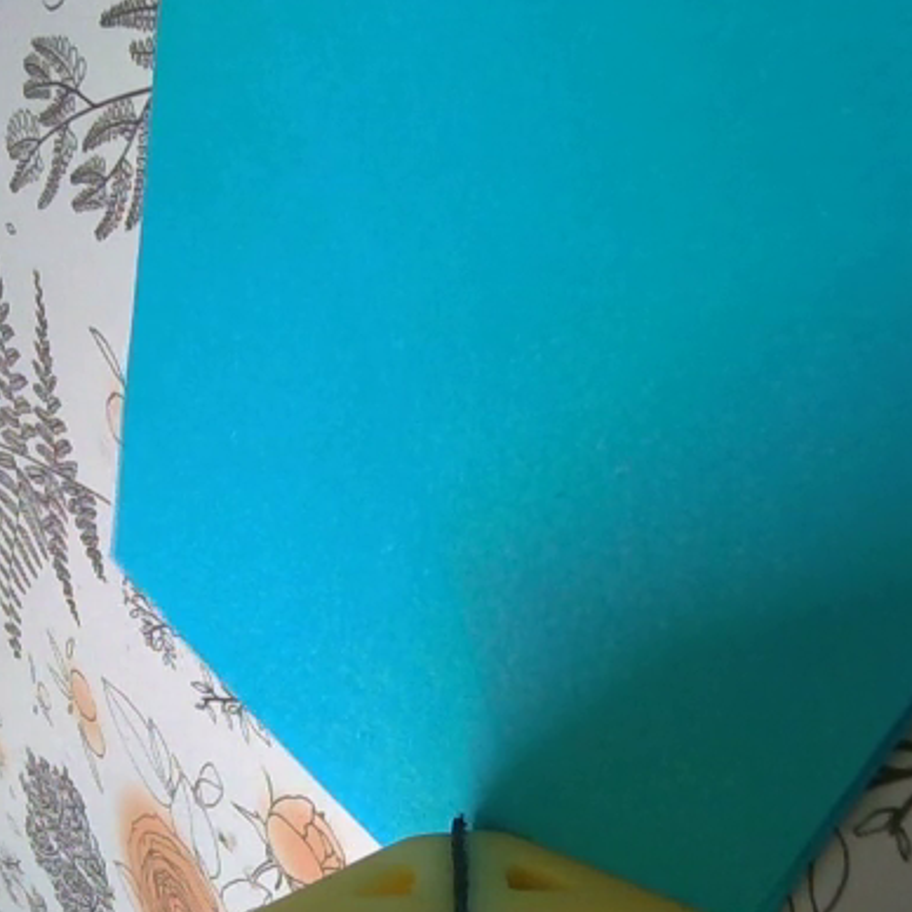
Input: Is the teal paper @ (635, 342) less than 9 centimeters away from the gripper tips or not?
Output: Yes.
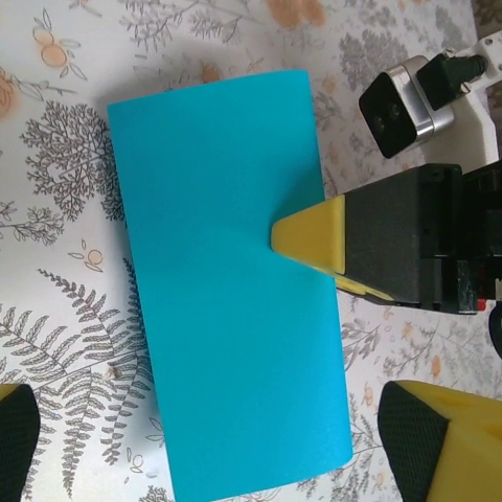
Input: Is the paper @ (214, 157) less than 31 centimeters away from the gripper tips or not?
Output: Yes.
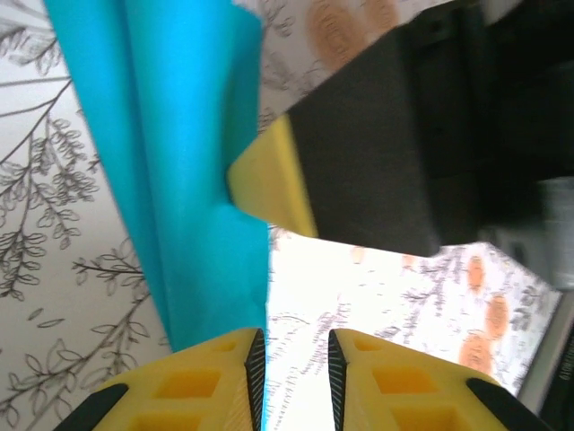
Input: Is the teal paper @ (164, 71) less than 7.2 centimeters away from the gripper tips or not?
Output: No.
